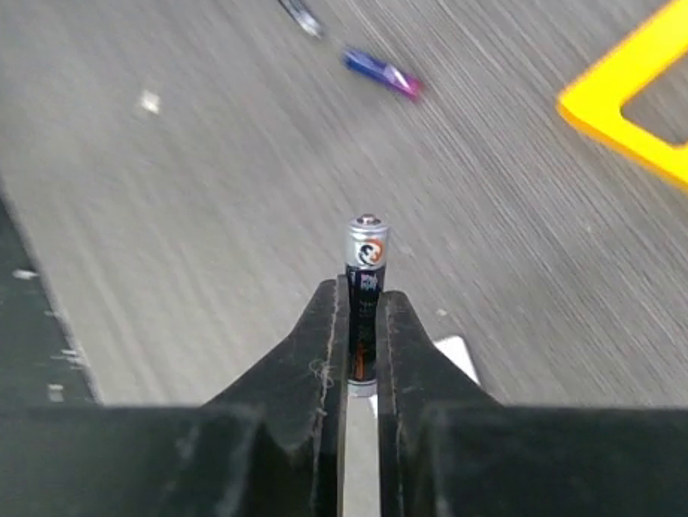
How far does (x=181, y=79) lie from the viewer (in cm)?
35.6

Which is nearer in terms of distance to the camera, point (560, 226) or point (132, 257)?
point (560, 226)

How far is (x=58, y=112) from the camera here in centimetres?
37.3

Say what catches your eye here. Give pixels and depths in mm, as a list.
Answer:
- bluish-purple battery (382, 70): 319 mm
- dark battery (294, 5): 339 mm

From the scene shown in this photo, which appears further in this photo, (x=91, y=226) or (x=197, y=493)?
(x=91, y=226)

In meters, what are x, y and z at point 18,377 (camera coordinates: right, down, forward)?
(-0.172, 0.063, 0.353)

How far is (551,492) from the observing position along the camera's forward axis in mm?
32

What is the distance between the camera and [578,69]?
0.304 meters

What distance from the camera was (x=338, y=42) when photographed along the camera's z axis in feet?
1.105

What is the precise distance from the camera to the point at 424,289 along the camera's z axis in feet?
1.011

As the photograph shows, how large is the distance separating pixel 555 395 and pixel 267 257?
153 millimetres

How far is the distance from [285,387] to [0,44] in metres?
0.390

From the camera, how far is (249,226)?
33.4 centimetres

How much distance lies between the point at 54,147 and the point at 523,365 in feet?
0.920

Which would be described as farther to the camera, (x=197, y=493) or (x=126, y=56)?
(x=126, y=56)

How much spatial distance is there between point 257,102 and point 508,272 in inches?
6.23

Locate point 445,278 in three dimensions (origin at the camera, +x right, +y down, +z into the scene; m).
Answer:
(0.049, 0.009, 0.306)

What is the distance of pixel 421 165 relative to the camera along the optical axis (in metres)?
0.317
